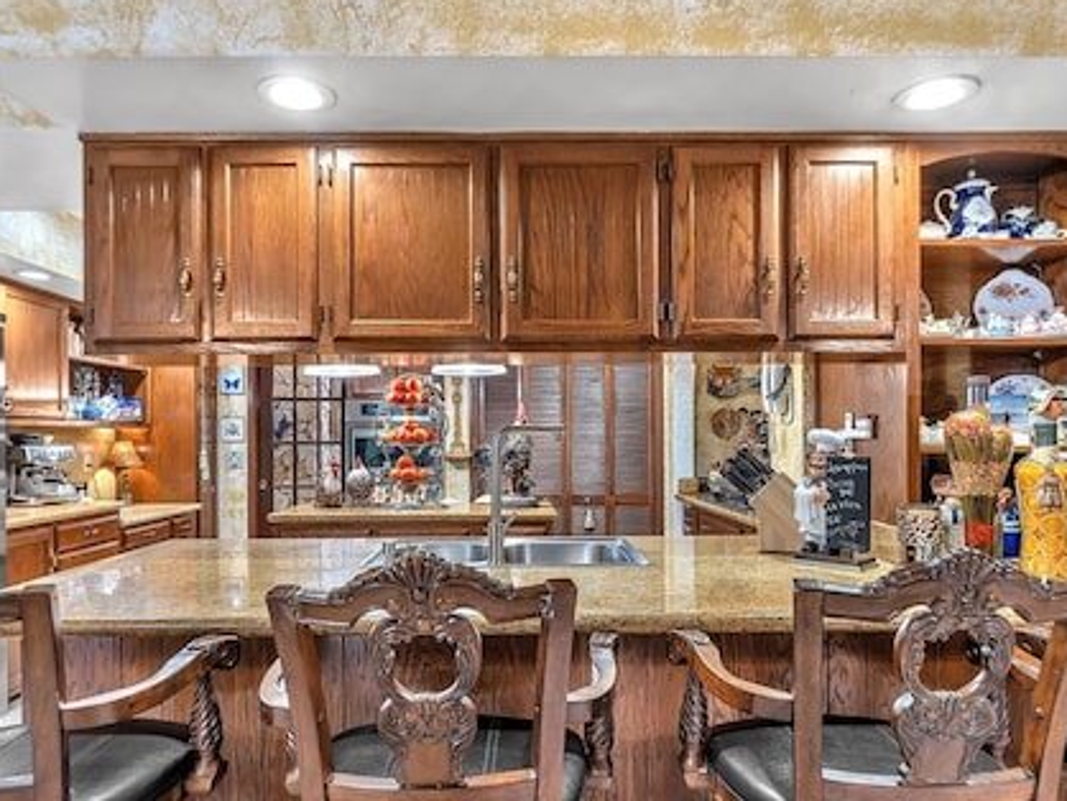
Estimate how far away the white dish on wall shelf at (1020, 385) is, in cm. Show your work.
Edges: (990, 384), (1050, 385)
Real size ≈ 18.8 cm
Apparent size = sqrt((1050 - 990)^2 + (385 - 384)^2) = 60 px
Focal length ≈ 790 px
Depth = focal length * real size / apparent size = 790 * 18.8 / 60 = 247.5 cm
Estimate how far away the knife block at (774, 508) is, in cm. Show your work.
Edges: (773, 472), (784, 554)
Real size ≈ 23.6 cm
Apparent size = sqrt((784 - 773)^2 + (554 - 472)^2) = 83 px
Depth = focal length * real size / apparent size = 790 * 23.6 / 83 = 224.6 cm
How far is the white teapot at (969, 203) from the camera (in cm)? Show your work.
Edges: (971, 169), (970, 237)
Real size ≈ 20.6 cm
Apparent size = sqrt((971 - 970)^2 + (237 - 169)^2) = 68 px
Depth = focal length * real size / apparent size = 790 * 20.6 / 68 = 239.3 cm
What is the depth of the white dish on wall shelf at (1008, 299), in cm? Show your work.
Edges: (971, 307), (1051, 290)
Real size ≈ 25.8 cm
Apparent size = sqrt((1051 - 971)^2 + (307 - 290)^2) = 82 px
Depth = focal length * real size / apparent size = 790 * 25.8 / 82 = 248.6 cm
